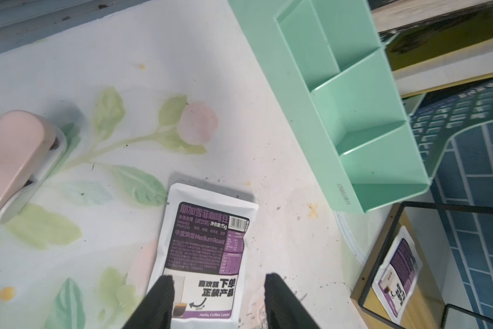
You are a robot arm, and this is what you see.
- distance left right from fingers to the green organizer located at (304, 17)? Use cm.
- 8.8 cm to the right
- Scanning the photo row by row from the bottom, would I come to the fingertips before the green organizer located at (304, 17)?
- yes
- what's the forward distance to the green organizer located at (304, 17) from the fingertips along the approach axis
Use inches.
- 7.1 in
